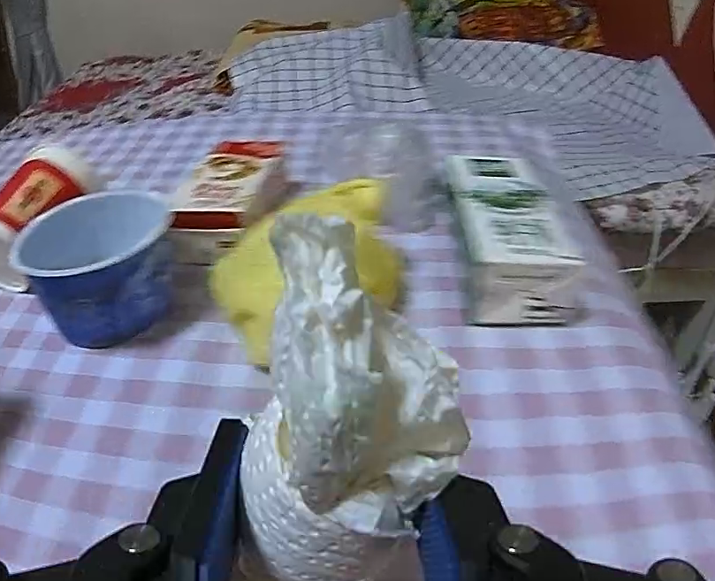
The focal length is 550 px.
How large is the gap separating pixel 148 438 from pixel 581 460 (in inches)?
6.87

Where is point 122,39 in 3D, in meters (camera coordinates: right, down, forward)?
(-1.026, -1.124, 2.048)

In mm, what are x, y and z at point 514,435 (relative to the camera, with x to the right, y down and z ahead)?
(64, 58, 205)

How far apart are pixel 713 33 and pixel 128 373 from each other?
1292 mm

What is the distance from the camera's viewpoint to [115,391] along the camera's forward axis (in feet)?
0.732

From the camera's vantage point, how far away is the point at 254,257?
239 millimetres

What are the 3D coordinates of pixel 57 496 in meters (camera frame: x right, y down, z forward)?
(-0.116, 0.081, 0.176)

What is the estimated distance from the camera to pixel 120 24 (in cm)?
201.1

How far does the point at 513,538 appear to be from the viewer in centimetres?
7.6

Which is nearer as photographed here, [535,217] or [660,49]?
[535,217]

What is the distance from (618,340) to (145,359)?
233 mm

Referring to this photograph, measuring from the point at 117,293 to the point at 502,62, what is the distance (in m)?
1.463

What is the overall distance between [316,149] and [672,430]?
346 mm

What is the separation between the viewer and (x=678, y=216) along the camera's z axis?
0.895 m

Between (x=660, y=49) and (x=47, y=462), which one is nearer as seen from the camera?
(x=47, y=462)

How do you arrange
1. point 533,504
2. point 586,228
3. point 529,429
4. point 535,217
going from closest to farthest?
point 533,504, point 529,429, point 535,217, point 586,228

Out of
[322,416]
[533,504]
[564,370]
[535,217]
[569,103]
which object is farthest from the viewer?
[569,103]

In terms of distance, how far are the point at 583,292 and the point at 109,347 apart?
252 mm

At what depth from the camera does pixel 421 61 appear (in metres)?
1.529

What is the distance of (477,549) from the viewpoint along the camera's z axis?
0.076 metres

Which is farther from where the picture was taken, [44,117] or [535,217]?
[44,117]

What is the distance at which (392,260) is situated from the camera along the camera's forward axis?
0.262 m

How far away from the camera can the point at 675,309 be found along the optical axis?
1.121 metres
